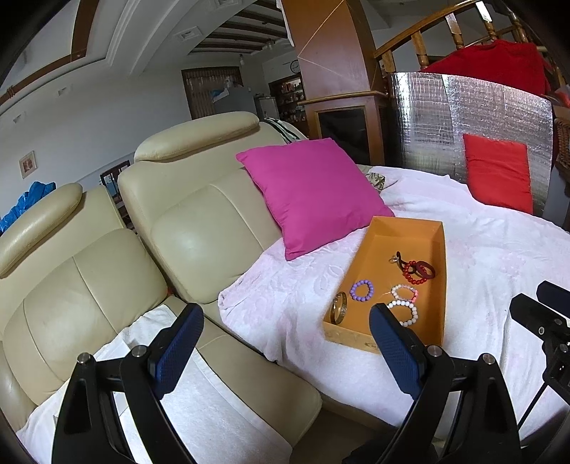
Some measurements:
estimated depth of the magenta cushion @ <313, 193> - 59.0 centimetres
the surface at <223, 156> ↔ the cream leather sofa @ <185, 228> distance - 32.0 centimetres
the cream leather sofa @ <185, 228> range from camera - 56.1 centimetres
the surface at <446, 187> distance to camera - 65.8 centimetres
the surface at <357, 150> camera depth - 104.5 centimetres
the magenta cushion @ <313, 193> distance from the surface at <446, 187> - 55.7 centimetres
the surface at <223, 156>/the surface at <382, 234> farther from lens - the surface at <223, 156>
